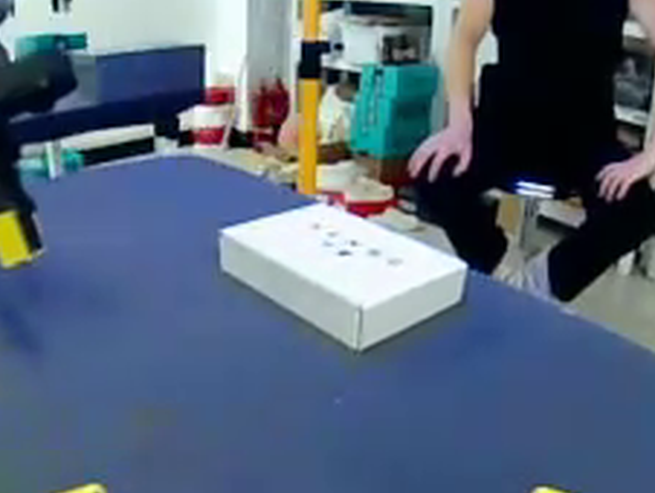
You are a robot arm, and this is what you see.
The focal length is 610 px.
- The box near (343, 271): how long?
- 22.4 cm
